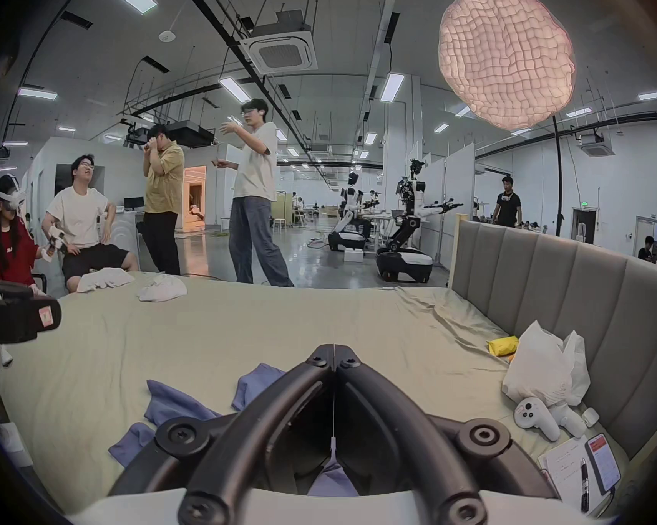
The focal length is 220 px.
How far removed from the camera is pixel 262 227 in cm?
170.7

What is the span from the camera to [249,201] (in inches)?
65.39

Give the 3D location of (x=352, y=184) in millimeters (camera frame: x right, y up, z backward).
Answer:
(465, 1504, -3999)

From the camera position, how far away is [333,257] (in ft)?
12.194

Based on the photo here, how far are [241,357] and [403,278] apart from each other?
2316 mm

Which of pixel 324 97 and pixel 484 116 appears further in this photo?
pixel 324 97

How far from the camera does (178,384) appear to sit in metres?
0.366

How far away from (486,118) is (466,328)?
3.603 ft

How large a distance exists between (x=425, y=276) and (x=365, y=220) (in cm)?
210.7

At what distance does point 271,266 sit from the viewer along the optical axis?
1.779 meters

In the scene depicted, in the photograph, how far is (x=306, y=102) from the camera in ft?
18.713

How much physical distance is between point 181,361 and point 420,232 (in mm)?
4394

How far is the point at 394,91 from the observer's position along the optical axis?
3.355 meters

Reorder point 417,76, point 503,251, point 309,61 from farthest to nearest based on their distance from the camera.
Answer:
point 417,76
point 309,61
point 503,251

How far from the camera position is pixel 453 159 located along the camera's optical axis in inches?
101.03

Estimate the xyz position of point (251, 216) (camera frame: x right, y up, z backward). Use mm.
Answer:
(-626, 368, -1680)

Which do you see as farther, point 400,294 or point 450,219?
point 450,219

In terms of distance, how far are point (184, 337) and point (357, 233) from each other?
384.3cm

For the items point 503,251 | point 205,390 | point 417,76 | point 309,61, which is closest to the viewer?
point 205,390

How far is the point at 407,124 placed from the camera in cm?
501.6

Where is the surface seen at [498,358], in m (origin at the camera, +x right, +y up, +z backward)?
(0.464, -0.273, -0.444)

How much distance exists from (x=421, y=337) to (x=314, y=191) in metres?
6.834

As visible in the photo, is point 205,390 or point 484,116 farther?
point 484,116
